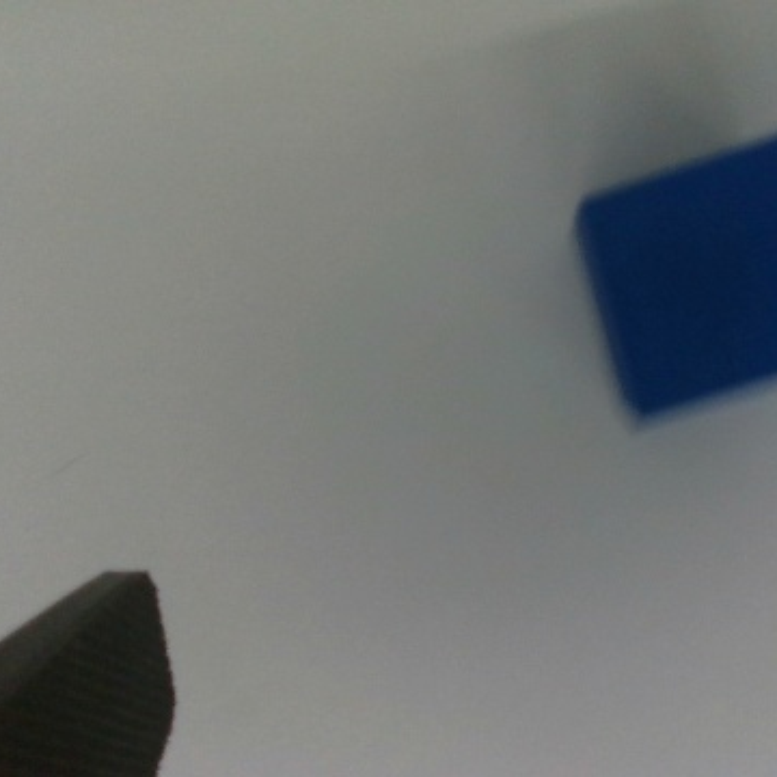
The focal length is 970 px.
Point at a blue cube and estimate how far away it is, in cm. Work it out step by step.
Pixel: (704, 236)
Edges: (680, 167), (749, 383)
Size in the image = √((749 − 680)² + (383 − 167)²) = 227 px
Actual size ≈ 4.9 cm
Depth = focal length × actual size / size in the image = 970 × 4.9 / 227 = 20.9 cm
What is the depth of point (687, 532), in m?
0.264
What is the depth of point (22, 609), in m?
0.270
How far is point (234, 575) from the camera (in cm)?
26.8
